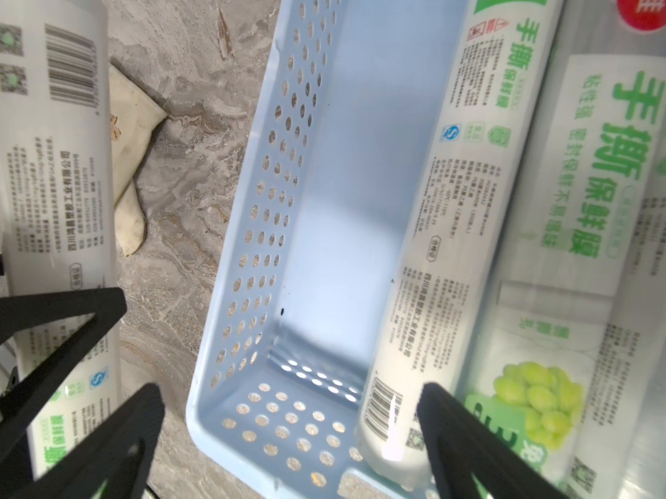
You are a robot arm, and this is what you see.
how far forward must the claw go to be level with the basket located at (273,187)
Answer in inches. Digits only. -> 5.1
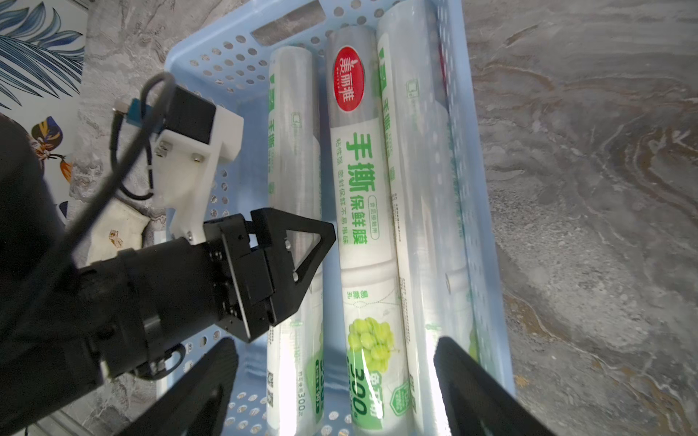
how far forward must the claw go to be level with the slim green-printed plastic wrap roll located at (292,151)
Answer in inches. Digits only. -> 5.6
